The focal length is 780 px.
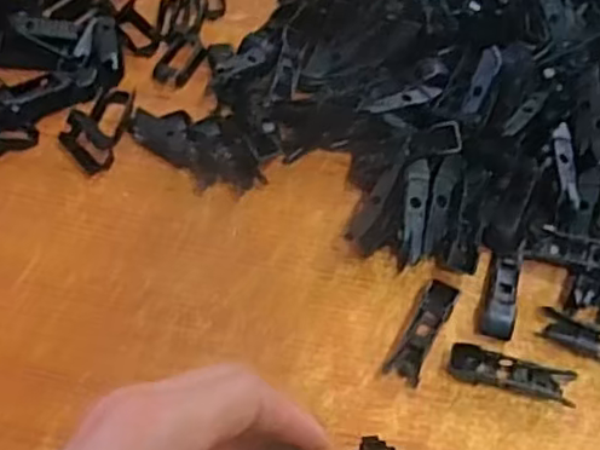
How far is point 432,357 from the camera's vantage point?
0.43m

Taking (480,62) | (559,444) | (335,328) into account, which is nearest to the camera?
(559,444)

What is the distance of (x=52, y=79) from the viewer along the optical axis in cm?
53.0

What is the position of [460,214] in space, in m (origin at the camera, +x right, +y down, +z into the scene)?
(0.096, -0.006, 0.462)

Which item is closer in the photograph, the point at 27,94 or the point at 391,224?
the point at 391,224

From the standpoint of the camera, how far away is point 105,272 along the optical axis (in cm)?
45.9

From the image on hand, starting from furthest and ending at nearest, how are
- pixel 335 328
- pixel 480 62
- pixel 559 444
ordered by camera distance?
pixel 480 62, pixel 335 328, pixel 559 444

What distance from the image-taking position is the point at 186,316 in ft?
1.45

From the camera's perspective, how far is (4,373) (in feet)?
1.37

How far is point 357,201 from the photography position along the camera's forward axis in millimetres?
497

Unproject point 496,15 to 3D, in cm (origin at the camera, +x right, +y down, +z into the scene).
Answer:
(13.5, -14.4, 52.8)

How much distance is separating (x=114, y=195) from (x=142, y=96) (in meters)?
0.09

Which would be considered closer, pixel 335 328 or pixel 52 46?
pixel 335 328

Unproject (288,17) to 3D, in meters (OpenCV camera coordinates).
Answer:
(-0.008, -0.153, 0.573)

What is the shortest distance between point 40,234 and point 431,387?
247 millimetres

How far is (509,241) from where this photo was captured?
1.508 feet

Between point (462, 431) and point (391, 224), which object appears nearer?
point (462, 431)

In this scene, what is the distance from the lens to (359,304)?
0.45m

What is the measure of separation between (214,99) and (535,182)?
22.7 centimetres

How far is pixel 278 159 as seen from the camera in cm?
51.7

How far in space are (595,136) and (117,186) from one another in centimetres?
30.6

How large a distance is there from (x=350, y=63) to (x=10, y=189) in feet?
0.79

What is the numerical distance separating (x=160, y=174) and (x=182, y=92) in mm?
78
